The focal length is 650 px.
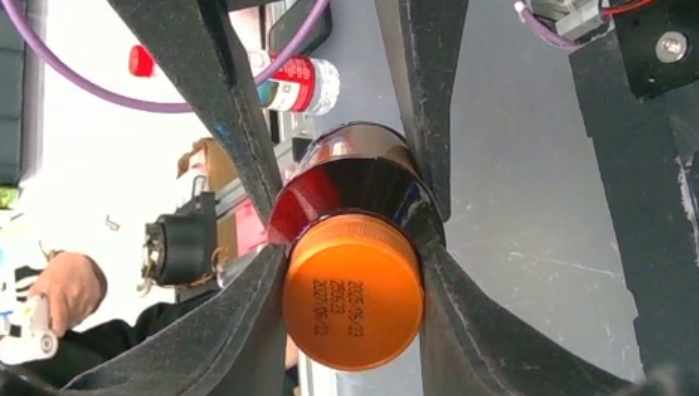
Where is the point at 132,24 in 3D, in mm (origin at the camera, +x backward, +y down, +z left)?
(-139, -38, 47)

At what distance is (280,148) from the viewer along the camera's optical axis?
81.5 centimetres

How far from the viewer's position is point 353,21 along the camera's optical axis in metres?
0.724

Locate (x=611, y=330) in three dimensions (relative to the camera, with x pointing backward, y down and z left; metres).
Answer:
(-0.425, 0.087, -0.173)

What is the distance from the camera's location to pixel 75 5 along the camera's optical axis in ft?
7.343

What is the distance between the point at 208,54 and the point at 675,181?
1.110 feet

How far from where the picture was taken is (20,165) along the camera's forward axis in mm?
2125

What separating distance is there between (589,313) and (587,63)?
6.82 inches

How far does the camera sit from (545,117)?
1.574 ft

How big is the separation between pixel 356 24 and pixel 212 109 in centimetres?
58.8

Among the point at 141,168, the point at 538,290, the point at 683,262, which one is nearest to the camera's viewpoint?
the point at 683,262

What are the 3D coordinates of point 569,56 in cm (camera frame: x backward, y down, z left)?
(-46.3, -10.3, -16.0)

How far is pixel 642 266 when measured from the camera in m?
0.406

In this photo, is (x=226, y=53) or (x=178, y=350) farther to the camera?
(x=226, y=53)

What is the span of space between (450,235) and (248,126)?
1.401 feet

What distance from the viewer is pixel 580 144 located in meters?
0.452

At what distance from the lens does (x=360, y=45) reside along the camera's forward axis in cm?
70.6

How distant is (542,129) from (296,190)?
369 millimetres

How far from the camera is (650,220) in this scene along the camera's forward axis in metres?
0.404

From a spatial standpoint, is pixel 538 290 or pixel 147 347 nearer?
pixel 147 347

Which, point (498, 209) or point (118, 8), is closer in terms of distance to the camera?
point (118, 8)

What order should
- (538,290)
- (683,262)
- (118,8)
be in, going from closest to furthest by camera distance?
(118,8) → (683,262) → (538,290)

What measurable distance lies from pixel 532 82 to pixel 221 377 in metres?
0.459
